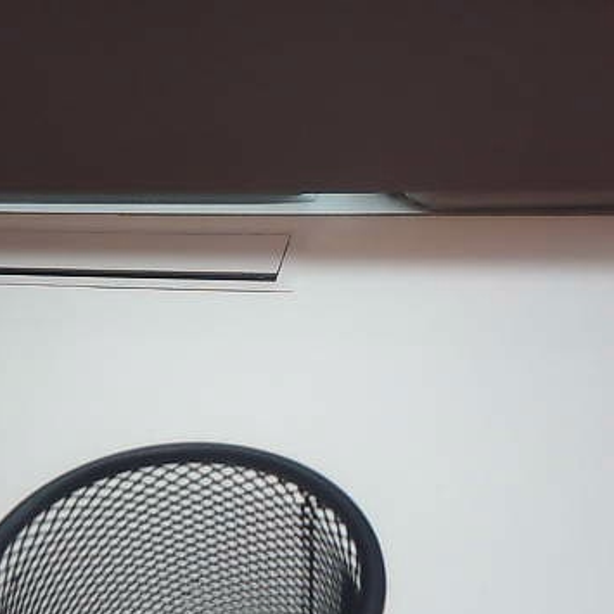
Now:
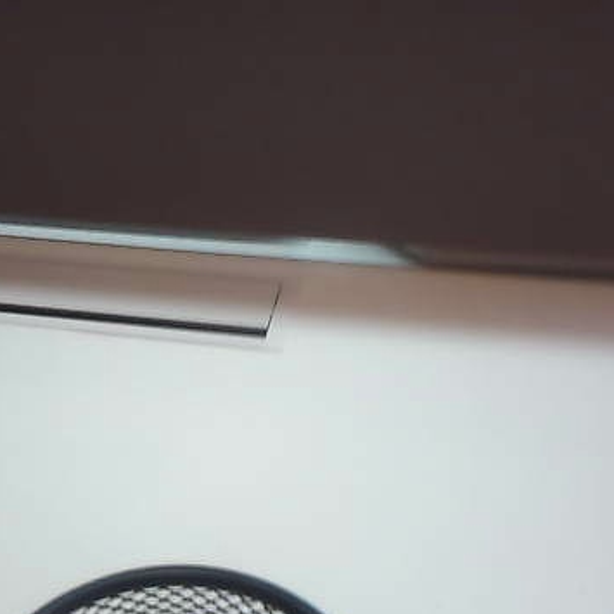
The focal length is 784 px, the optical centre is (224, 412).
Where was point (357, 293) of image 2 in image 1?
[364, 238]
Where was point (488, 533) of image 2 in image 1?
[490, 433]
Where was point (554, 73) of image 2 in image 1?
[546, 12]
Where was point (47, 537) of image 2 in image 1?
hidden
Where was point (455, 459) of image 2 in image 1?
[459, 373]
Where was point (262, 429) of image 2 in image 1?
[273, 360]
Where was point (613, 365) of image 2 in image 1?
out of view
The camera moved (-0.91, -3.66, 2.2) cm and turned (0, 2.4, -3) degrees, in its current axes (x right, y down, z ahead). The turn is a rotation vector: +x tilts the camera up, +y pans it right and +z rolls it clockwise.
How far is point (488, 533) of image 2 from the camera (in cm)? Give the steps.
Same point in image 1: (490, 433)
Lens distortion: small
Without the rotation = (490, 433) rotated by (0, -2.4, 3) degrees = (452, 446)
Parallax in y = 446 - 533 = -87 px
Pixels from centre = 446 - 412 = 34 px
Depth = (focal length * move down - pixels from centre * move ahead) / parallax = (784 * (-3.66) - 34 * 2.2) / (-87) = (-2869.44 - 74.8) / (-87) = -2944.24 / (-87) = 33.8 cm
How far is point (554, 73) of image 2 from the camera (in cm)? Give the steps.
Same point in image 1: (546, 12)
Lens distortion: small
Without the rotation = (546, 12) rotated by (0, -2.4, 3) degrees = (528, 35)
Parallax in y = 35 - 73 = -38 px
Pixels from centre = 35 - 412 = -377 px
Depth = (focal length * move down - pixels from centre * move ahead) / parallax = (784 * (-3.66) - (-377) * 2.2) / (-38) = (-2869.44 - (-829.4)) / (-38) = -2040.04 / (-38) = 53.7 cm
